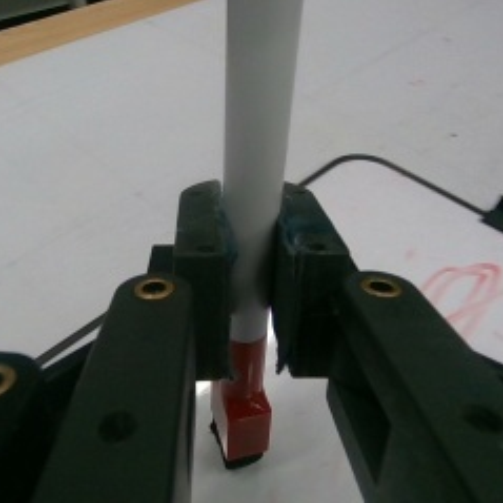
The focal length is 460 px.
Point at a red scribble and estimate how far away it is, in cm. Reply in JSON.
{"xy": [476, 276], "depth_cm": 16.6}
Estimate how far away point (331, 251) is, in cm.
7.9
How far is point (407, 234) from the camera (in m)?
0.181
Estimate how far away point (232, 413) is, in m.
0.103
